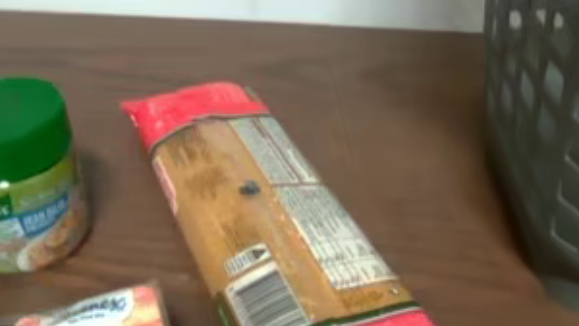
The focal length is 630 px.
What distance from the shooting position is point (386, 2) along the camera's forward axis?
59.8cm

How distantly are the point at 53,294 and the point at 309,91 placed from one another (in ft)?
0.832

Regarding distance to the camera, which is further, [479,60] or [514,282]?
[479,60]

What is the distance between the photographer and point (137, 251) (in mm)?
351

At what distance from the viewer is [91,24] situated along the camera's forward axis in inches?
23.70

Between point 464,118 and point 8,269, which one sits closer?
point 8,269

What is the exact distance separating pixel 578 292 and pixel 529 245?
39 mm

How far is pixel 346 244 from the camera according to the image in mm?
315

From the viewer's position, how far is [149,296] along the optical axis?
25.5 centimetres

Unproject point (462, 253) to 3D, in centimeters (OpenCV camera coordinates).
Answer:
(9.8, 5.1, 35.1)

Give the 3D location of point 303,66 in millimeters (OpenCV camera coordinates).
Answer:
(13, -83, 537)

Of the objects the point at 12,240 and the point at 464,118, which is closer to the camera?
the point at 12,240

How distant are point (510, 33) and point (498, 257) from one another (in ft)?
0.423

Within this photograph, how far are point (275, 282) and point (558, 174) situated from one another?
140 mm

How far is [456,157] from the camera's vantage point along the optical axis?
429mm

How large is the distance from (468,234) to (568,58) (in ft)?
0.456

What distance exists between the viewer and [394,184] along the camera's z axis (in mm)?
403

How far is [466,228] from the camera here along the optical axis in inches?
14.49

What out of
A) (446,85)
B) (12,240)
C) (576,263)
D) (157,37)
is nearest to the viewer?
(576,263)

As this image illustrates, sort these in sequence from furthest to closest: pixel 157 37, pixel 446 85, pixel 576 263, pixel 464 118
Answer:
pixel 157 37 → pixel 446 85 → pixel 464 118 → pixel 576 263

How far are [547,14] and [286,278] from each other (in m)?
0.172

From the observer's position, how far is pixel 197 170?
1.200 feet

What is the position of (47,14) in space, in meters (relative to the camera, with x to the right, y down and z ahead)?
(-0.234, -0.145, 0.621)
